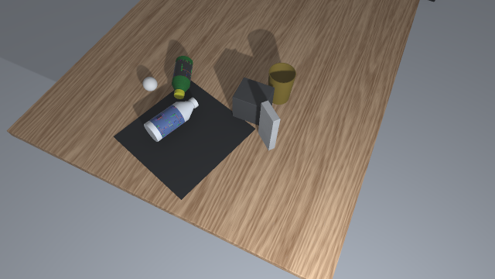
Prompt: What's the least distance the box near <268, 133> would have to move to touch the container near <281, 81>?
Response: Approx. 9.7 centimeters.

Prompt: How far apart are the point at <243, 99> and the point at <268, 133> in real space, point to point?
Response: Approx. 11.9 centimeters.

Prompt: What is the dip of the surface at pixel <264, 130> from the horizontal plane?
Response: Approx. 90 deg.

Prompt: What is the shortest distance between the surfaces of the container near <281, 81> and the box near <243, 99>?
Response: Approx. 1.0 centimeters.

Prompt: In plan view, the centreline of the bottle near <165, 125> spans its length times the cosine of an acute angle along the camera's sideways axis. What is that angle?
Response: Approx. 44 deg.

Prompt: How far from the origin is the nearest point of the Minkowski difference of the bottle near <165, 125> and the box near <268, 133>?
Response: Approx. 18.7 centimeters.

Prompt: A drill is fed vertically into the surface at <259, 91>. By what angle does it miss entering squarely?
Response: Approx. 0 deg.

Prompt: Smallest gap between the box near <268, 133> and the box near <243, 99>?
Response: Approx. 1.3 centimeters.

